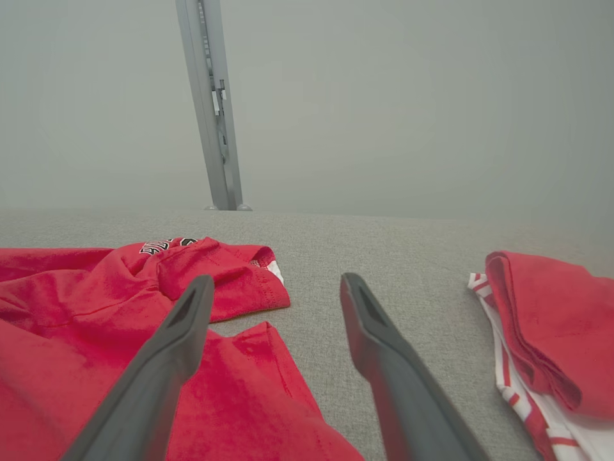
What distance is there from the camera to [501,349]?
0.215m

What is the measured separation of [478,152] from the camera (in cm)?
61.3

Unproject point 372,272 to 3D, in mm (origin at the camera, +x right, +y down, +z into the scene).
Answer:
(58, 38, 288)

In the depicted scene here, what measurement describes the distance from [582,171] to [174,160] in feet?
2.560

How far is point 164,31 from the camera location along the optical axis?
0.556m

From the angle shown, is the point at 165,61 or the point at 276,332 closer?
the point at 276,332

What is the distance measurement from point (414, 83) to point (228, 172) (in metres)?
0.388

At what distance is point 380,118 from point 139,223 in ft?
1.478

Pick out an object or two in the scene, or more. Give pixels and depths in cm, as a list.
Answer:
- garment (23, 333): 16.0 cm

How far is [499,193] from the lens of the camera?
645 millimetres

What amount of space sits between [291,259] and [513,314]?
0.574 ft

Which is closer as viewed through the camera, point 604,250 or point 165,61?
point 604,250

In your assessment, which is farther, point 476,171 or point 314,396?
point 476,171

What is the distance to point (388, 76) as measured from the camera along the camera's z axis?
1.869 feet

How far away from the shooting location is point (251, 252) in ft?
0.910

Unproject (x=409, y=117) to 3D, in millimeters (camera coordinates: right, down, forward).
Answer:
(179, -199, 598)

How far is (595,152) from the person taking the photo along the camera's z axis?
1.930 feet

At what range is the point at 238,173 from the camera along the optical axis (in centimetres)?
68.9
